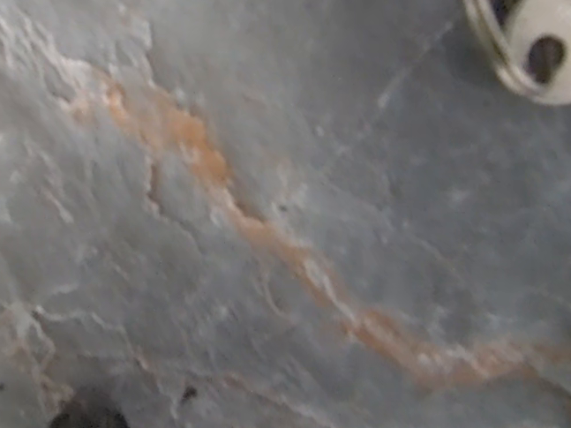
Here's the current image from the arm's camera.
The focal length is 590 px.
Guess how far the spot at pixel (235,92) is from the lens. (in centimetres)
Somewhere near 8.8 cm.
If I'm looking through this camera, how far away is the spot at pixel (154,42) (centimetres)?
It's 8.1 cm away.
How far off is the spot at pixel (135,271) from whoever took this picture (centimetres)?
9.3 cm or so.
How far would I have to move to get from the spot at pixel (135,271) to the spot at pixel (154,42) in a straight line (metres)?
Roughly 0.033 m in a straight line.
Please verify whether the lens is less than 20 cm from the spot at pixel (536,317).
Yes
